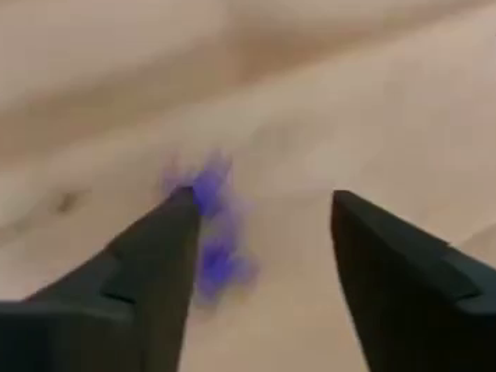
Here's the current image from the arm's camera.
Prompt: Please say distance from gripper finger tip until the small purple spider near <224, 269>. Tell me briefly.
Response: The small purple spider near <224, 269> sits 0.065 metres from the gripper's fingertips.

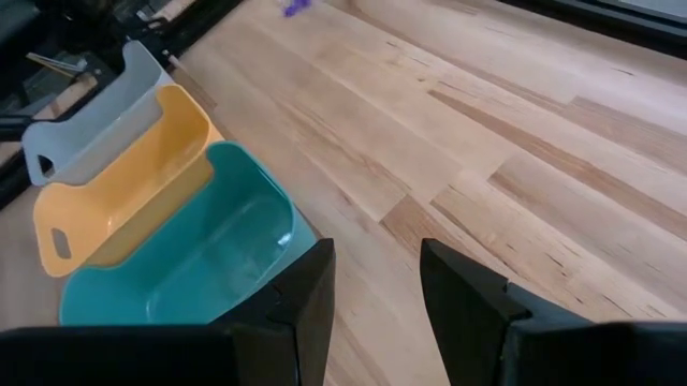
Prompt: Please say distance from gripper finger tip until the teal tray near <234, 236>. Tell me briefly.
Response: The teal tray near <234, 236> sits 0.284 metres from the gripper's fingertips.

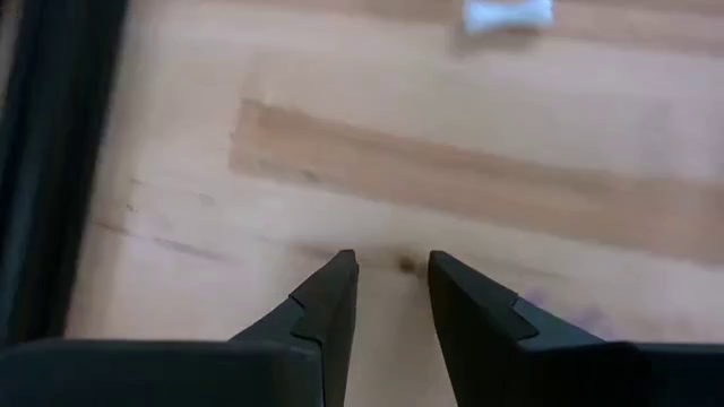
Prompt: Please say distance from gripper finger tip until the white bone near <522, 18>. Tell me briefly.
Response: The white bone near <522, 18> sits 0.080 metres from the gripper's fingertips.

